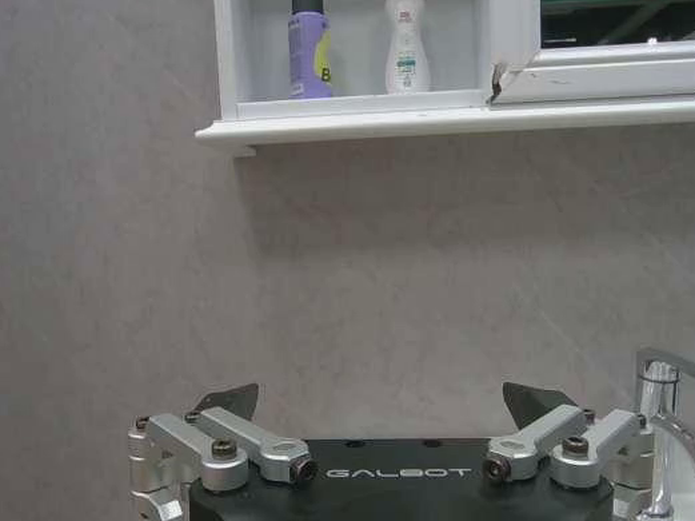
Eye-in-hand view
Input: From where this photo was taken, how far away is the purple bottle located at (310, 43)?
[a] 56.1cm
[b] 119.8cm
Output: a
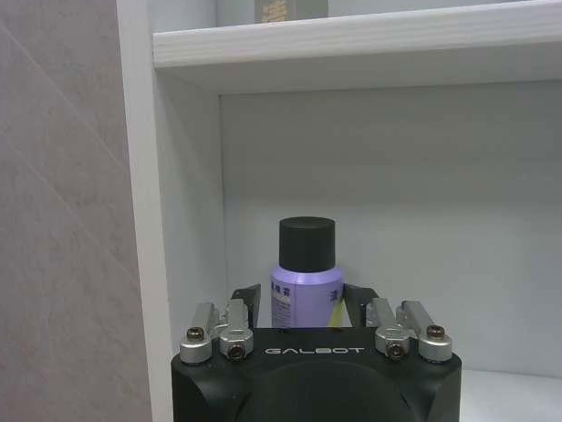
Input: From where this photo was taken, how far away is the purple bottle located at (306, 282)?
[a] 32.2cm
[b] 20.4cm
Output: b
